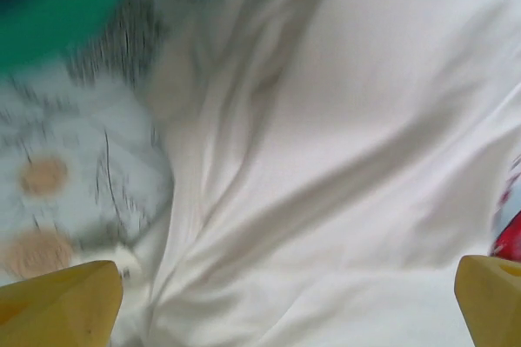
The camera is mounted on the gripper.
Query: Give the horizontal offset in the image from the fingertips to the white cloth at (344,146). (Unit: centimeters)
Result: right by 3.4
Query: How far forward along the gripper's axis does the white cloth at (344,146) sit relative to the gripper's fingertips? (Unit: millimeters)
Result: 107
